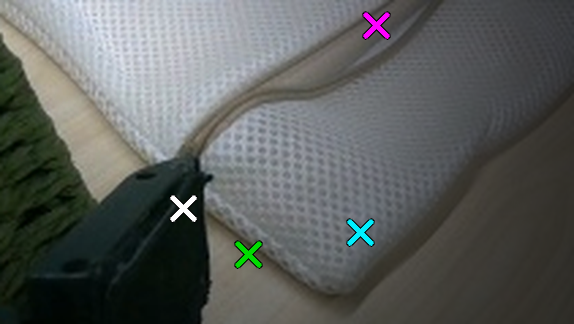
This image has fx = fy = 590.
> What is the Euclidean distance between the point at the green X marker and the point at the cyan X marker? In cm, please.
4.0 centimeters
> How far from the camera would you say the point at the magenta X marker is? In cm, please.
27.8 centimeters
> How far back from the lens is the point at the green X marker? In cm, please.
21.1 centimeters
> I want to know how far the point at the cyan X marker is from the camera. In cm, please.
20.3 centimeters
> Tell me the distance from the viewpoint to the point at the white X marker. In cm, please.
8.9 centimeters
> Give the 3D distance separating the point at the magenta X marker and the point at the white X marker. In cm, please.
21.0 centimeters
